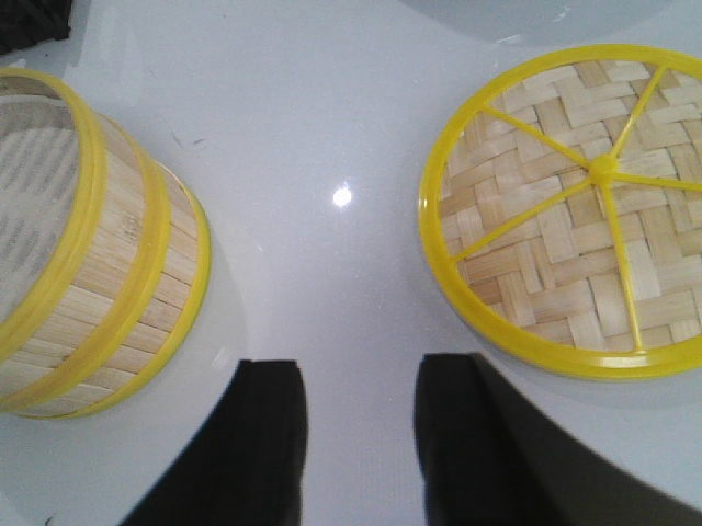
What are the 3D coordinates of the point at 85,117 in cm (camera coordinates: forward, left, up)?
(33.0, 15.9, 8.0)

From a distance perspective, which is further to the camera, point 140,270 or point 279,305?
point 279,305

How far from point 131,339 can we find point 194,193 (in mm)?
141

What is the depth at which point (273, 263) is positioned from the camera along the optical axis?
1.328ft

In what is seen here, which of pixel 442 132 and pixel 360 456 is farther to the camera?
pixel 442 132

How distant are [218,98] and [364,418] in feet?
1.00

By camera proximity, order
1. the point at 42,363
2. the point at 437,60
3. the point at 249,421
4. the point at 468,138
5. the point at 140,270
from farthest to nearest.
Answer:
the point at 437,60, the point at 468,138, the point at 140,270, the point at 42,363, the point at 249,421

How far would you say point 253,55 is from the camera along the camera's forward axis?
0.49 metres

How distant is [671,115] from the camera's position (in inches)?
12.87

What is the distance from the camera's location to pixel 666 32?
0.38m

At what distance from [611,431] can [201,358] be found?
0.27 meters

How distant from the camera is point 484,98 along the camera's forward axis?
1.251 feet

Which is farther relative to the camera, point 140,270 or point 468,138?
point 468,138

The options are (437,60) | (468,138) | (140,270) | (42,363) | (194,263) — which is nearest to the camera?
(42,363)

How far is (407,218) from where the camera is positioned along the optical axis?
38.9 centimetres

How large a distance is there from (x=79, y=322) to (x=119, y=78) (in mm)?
300

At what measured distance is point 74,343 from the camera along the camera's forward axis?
0.33 metres

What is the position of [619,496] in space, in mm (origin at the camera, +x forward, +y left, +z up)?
(68, -34, -31)

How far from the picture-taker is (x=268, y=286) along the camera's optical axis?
1.310 ft

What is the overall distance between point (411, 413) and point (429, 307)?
6.9cm

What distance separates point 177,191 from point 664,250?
1.067ft

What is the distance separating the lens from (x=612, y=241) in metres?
0.31

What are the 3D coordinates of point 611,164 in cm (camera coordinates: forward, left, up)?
(30.9, -15.0, 4.9)
